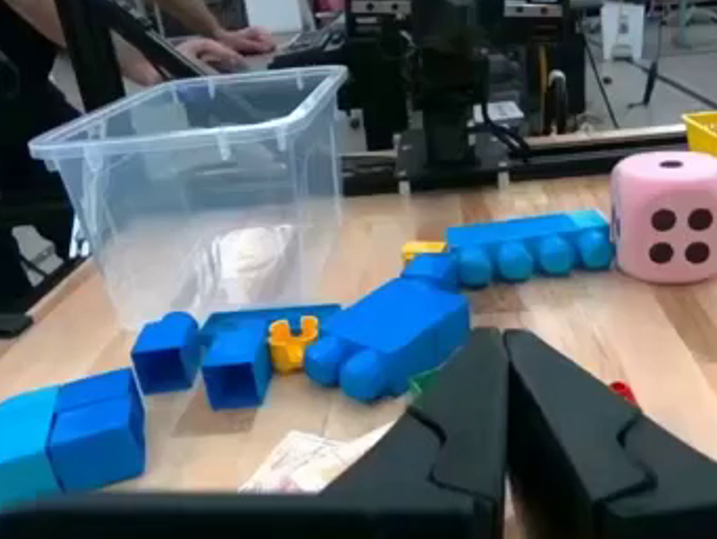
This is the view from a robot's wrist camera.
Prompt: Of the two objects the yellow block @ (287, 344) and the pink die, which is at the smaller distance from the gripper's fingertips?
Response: the yellow block

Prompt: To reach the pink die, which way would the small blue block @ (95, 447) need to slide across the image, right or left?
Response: right

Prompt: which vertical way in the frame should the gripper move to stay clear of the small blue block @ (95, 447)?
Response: up

